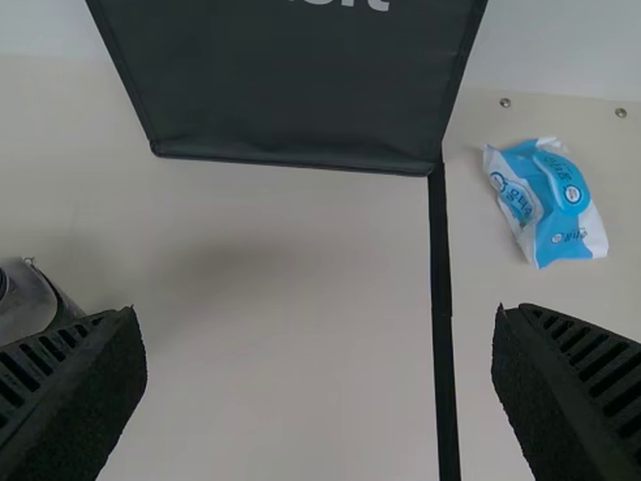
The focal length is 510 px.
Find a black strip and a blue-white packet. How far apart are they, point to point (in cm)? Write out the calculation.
Black strip: at (437, 184), depth ≈ 53.5 cm
Blue-white packet: at (546, 204), depth ≈ 46.5 cm
Offset in the image plane ≈ 9.4 cm
Depth offset = 53.5 - 46.5 = 7.0 cm
Straight-line distance = sqrt(offset in the image plane^2 + depth offset^2) = sqrt(9.4^2 + 7.0^2) = 11.7 cm
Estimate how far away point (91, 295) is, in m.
0.453
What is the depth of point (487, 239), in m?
0.511
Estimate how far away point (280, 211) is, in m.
0.505
